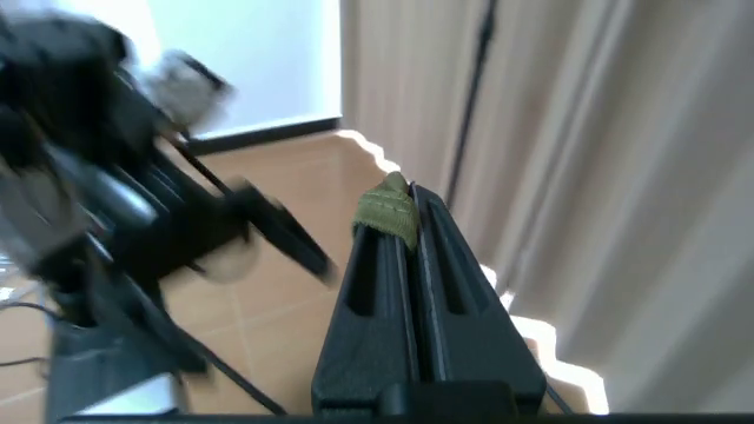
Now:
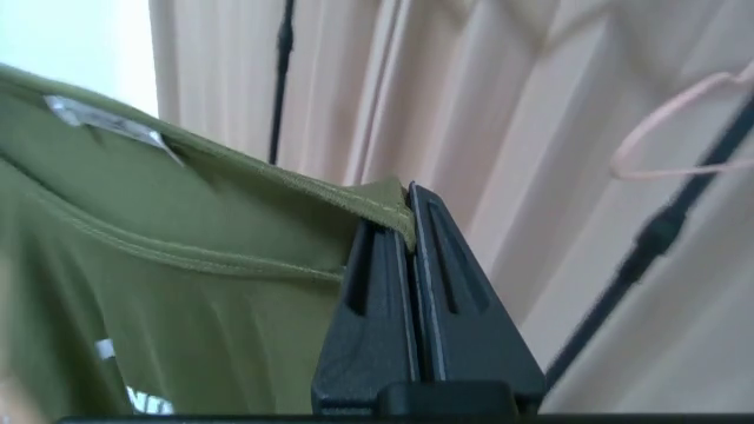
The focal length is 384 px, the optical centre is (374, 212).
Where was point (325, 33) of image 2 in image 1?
[531, 21]
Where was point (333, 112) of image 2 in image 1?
[532, 103]
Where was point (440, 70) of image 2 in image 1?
[678, 52]
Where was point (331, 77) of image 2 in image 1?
[533, 66]
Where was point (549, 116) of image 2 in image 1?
out of view
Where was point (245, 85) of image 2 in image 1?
[436, 77]
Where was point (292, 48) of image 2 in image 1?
[492, 39]
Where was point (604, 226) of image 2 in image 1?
out of view
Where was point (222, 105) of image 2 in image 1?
[410, 96]
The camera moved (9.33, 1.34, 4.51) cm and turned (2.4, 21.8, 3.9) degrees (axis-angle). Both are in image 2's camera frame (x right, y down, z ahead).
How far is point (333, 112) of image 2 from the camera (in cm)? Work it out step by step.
Same point in image 1: (532, 103)
Lens distortion: small
Without the rotation = (532, 103) rotated by (-2.4, -21.8, -3.9) degrees = (371, 123)
Shift in x = 371 - 333 = 38 px
Pixels from centre = 371 - 374 = -3 px
Depth = (focal length × move right - pixels from centre × move ahead) / shift = (384 × 9.33 - (-3) × 4.51) / 38 = (3582.72 - (-13.53)) / 38 = 3596.25 / 38 = 94.6 cm
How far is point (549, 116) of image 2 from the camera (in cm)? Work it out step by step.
Same point in image 1: out of view, so can't triangulate
Estimated depth ≈ 66.1 cm
